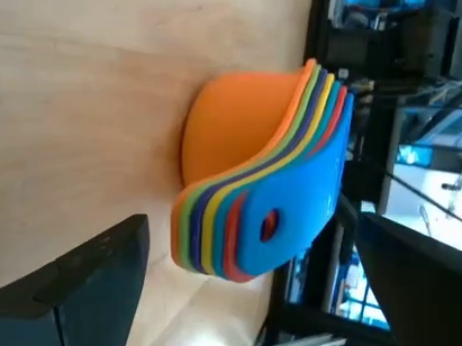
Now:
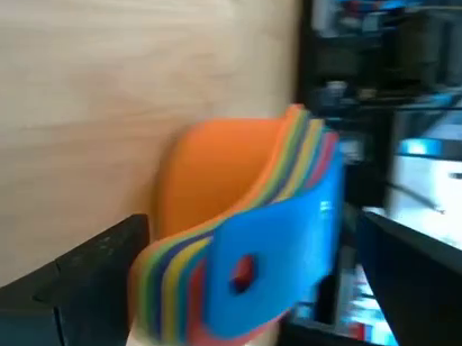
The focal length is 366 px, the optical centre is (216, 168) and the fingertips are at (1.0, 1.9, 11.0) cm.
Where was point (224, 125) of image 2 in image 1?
[243, 79]
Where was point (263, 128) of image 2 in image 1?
[281, 83]
